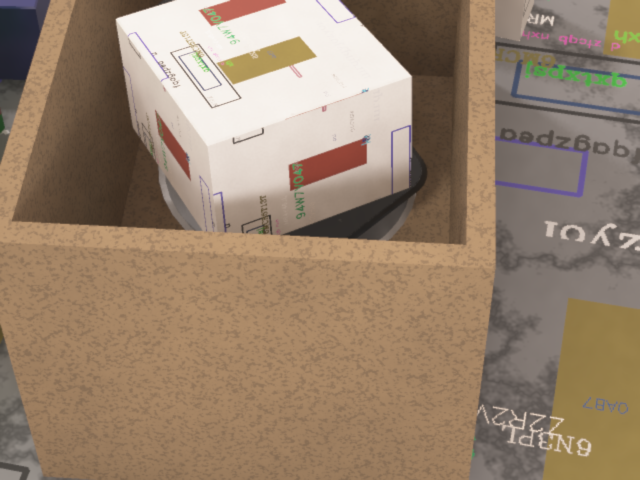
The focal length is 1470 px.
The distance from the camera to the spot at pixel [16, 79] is 87.7 cm.
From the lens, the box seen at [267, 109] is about 59.1 cm away.
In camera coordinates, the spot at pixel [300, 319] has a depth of 59.0 cm.
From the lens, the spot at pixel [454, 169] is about 75.7 cm away.
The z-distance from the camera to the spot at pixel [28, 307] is 59.8 cm.
